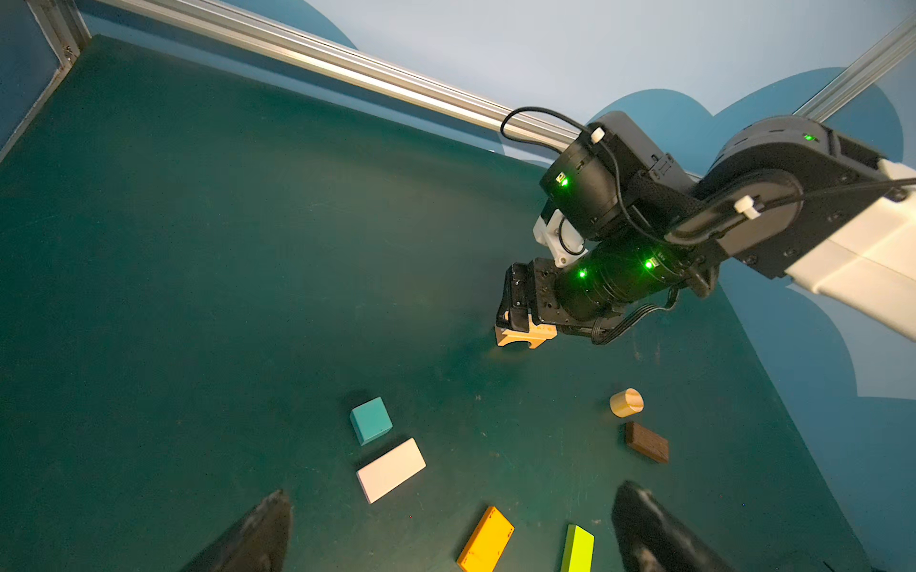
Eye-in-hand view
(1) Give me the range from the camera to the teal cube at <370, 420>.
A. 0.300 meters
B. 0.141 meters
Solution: A
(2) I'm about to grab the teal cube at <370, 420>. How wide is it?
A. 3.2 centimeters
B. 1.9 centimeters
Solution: A
